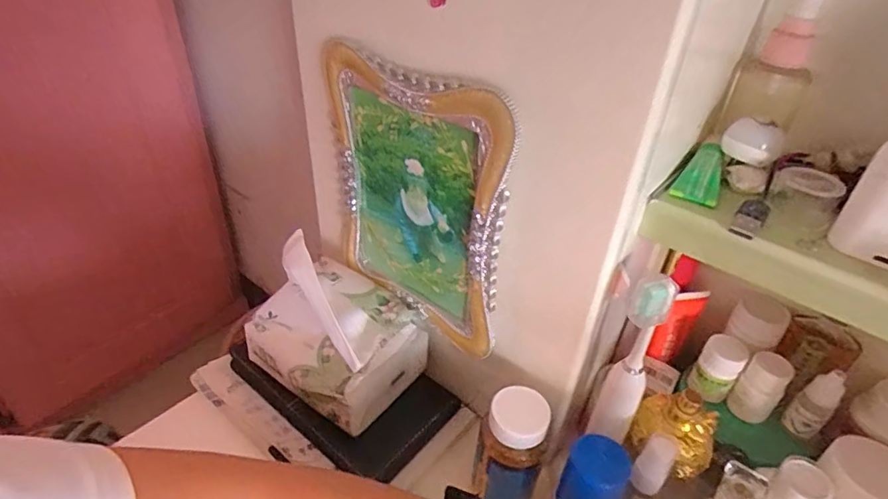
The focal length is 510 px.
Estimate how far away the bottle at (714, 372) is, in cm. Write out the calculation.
Edge pixels: (740, 340), (703, 400)
Real size ≈ 5.2 cm
Apparent size = √((740 - 703)² + (400 - 340)²) = 70 px
Depth = focal length × real size / apparent size = 510 × 5.2 / 70 = 37.9 cm
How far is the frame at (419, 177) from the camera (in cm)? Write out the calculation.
Edge pixels: (461, 76), (461, 350)
Real size ≈ 18.6 cm
Apparent size = 350 - 76 = 274 px
Depth = focal length × real size / apparent size = 510 × 18.6 / 274 = 34.6 cm
